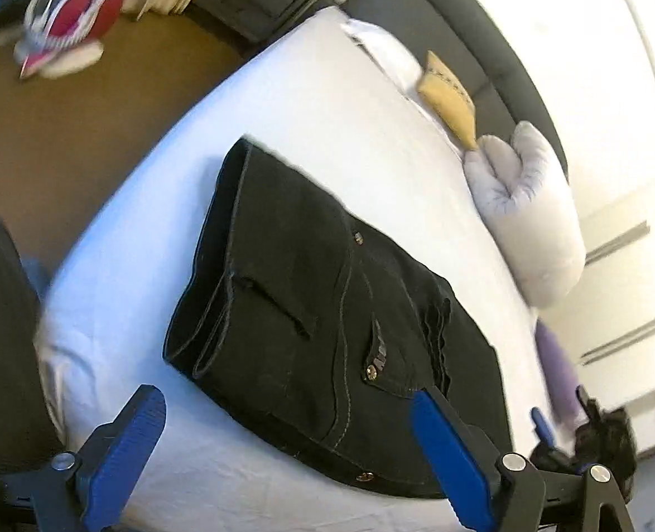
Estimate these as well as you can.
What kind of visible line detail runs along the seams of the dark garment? Lighter contrast stitching
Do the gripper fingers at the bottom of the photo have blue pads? Yes, they do
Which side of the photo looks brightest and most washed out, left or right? The right side
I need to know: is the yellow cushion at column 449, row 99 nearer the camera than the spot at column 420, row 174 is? no
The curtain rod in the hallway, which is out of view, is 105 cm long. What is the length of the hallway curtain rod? 105 cm
